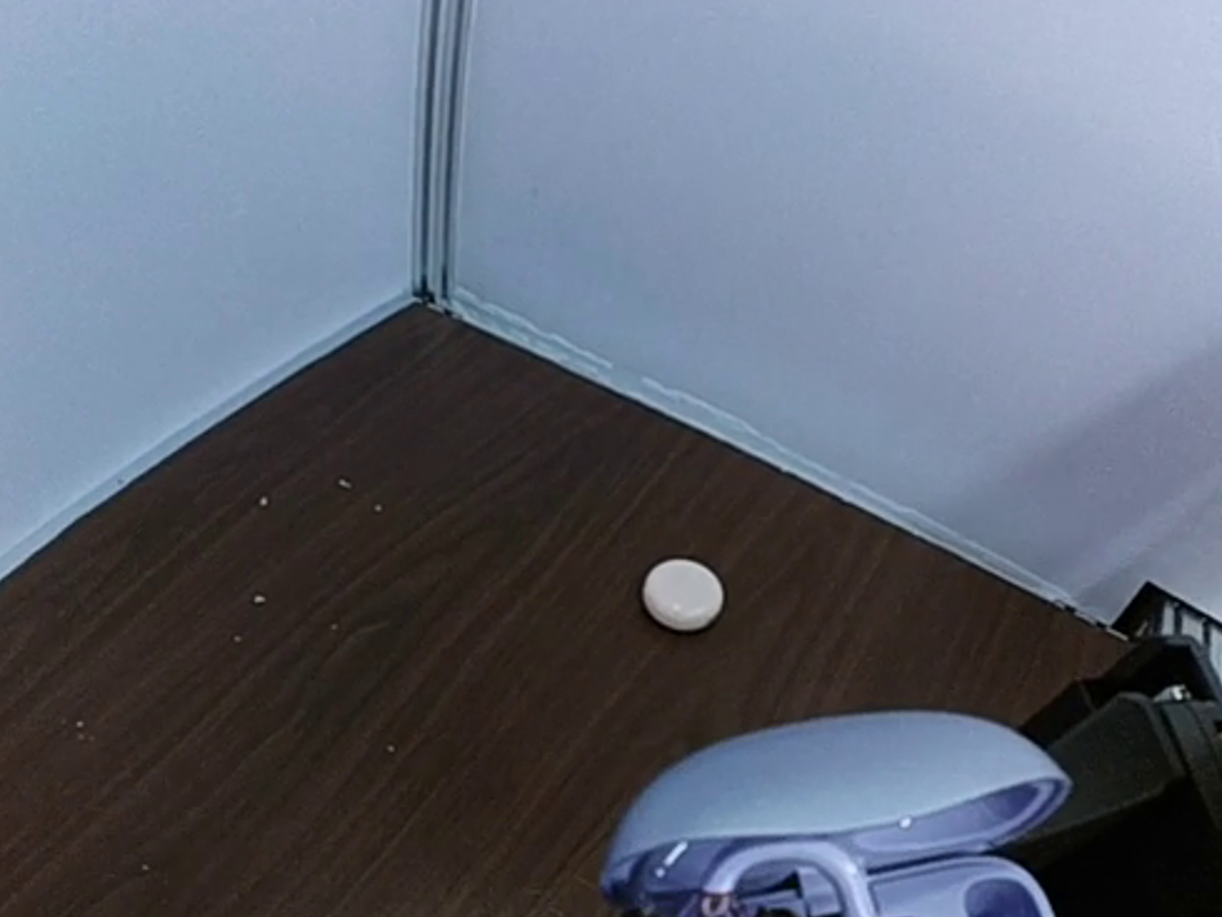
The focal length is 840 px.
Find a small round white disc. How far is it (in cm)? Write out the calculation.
Pixel: (685, 598)
Edges: (643, 595), (723, 595)
Size in pixels = 723 - 643 = 80 px
Actual size: about 4.9 cm
Depth = focal length * actual size / size in pixels = 840 * 4.9 / 80 = 51.5 cm
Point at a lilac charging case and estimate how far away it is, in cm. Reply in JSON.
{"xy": [918, 793], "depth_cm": 9.6}
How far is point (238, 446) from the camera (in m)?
0.557
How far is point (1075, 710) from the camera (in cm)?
16.2
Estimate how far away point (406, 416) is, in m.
0.613
